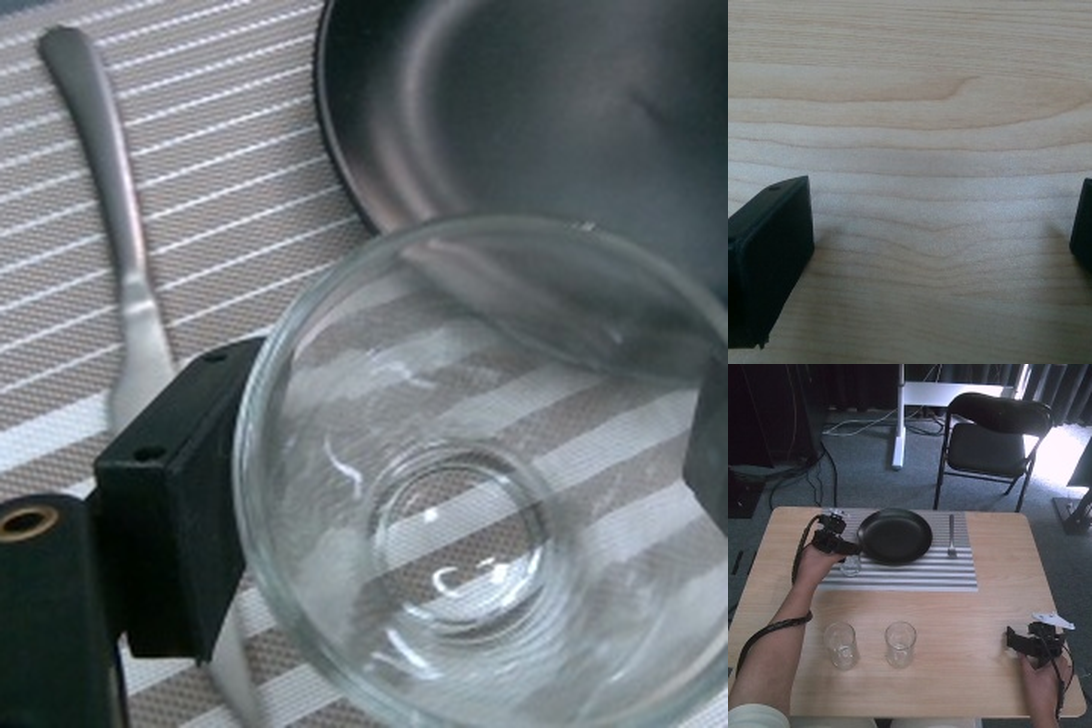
the plate at pixel [668, 137] distance to camera - 21 cm
the metal utensil handle at pixel [113, 195] distance to camera - 21 cm
the spot at [675, 46] distance to camera - 22 cm
the spot at [59, 344] distance to camera - 20 cm
the spot at [568, 526] distance to camera - 16 cm
the spot at [601, 144] distance to camera - 21 cm
closer: the spot at [171, 131] or the spot at [489, 516] - The spot at [489, 516]
